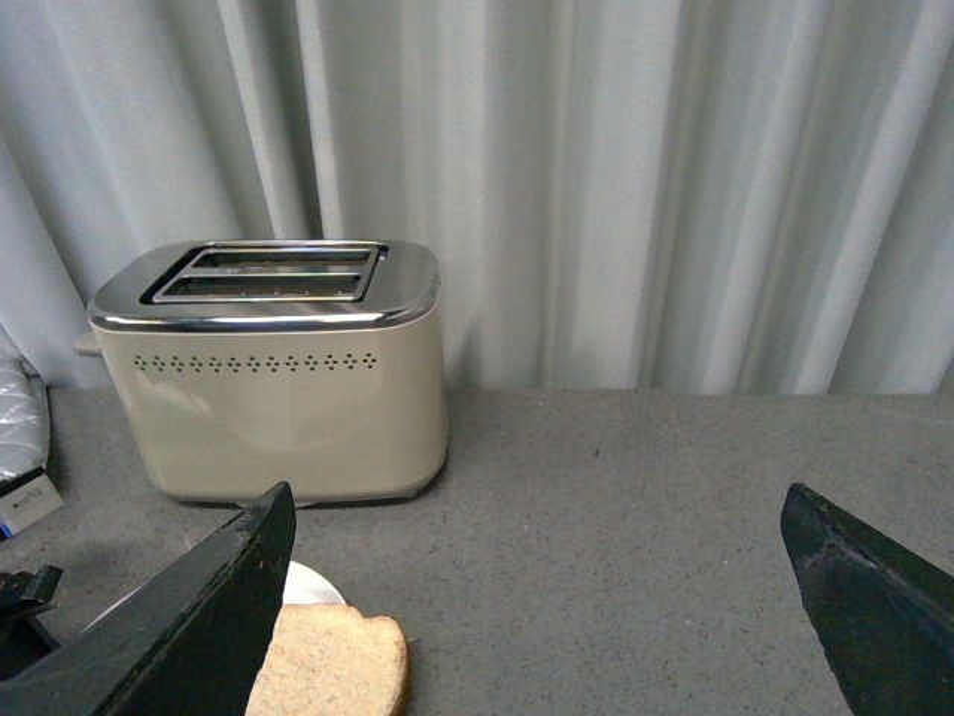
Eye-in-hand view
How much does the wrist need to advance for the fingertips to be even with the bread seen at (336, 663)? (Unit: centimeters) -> 13.6 cm.
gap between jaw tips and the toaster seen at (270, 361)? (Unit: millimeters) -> 345 mm.
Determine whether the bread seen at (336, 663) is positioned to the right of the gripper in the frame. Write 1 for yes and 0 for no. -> 0
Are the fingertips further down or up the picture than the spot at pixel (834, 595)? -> Up.
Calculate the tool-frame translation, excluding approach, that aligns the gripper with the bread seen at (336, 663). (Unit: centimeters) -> 9.2 cm to the left and 25.5 cm down.
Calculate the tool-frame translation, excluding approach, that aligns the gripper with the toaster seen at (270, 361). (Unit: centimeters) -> 15.2 cm to the left and 13.3 cm down.
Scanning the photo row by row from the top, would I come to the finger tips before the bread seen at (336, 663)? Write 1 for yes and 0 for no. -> 1.
